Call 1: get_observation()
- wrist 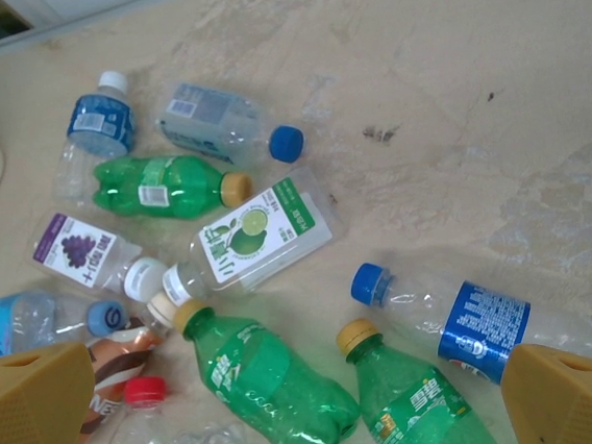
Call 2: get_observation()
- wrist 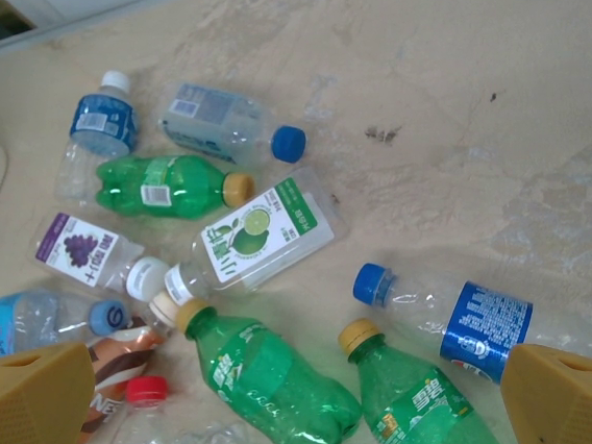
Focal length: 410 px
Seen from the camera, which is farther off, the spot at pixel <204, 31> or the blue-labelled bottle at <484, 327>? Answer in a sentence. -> The spot at pixel <204, 31> is the more distant one.
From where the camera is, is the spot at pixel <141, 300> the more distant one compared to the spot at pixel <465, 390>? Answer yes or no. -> yes
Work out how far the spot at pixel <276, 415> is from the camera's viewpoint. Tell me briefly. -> Maybe 271 mm.
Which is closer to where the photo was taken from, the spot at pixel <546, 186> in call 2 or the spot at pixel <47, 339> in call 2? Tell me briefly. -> Going with the spot at pixel <546, 186> in call 2.
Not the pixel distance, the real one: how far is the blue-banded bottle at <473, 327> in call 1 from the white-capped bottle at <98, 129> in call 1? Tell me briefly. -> ~391 mm
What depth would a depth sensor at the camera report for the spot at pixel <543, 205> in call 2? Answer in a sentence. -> It's 309 mm away.
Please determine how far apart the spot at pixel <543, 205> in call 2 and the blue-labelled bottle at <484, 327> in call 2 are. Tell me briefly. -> Estimated: 123 mm.
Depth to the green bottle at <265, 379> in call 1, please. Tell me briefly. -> Looks like 281 mm.
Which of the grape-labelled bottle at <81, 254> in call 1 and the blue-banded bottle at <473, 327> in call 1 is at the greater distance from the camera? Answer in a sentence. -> That would be the grape-labelled bottle.
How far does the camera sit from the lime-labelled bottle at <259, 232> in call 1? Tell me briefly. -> 334 mm.
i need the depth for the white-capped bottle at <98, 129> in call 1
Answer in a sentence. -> It's about 421 mm away.
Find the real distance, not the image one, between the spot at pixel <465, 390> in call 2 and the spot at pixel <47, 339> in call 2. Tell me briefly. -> Somewhere around 360 mm.
